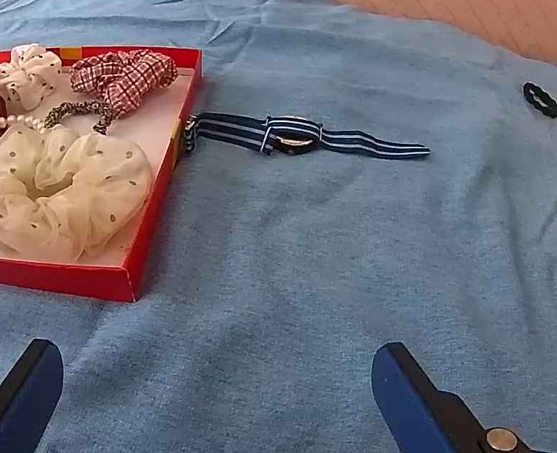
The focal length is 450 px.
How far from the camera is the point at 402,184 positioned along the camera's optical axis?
0.333 metres

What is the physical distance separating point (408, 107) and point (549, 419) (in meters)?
0.300

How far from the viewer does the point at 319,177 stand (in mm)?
329

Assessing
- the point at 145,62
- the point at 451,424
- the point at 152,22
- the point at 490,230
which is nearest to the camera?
the point at 451,424

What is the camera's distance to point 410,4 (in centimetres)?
60.9

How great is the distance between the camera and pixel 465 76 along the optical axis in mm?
459

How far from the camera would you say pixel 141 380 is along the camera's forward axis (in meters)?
0.203

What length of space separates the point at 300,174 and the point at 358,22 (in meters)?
0.333

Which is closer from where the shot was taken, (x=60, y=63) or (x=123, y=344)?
(x=123, y=344)

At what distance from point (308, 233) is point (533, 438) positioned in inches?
7.51

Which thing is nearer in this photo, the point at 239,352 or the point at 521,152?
the point at 239,352

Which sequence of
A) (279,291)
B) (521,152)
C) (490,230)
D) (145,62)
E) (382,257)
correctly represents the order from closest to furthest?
(279,291), (382,257), (490,230), (145,62), (521,152)

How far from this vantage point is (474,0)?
574mm

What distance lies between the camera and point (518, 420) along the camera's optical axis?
20.1 centimetres

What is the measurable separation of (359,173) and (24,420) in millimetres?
297

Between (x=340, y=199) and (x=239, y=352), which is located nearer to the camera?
(x=239, y=352)

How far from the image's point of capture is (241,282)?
0.252m

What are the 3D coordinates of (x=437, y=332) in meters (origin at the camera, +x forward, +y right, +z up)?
(0.240, 0.093, -0.060)

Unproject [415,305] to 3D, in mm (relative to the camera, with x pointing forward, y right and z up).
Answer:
(253, 83, -47)

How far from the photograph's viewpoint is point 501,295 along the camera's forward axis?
264mm

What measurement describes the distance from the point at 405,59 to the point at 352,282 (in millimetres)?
322

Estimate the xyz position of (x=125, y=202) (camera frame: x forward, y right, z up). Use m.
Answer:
(0.247, -0.089, 0.014)

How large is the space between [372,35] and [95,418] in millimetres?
510
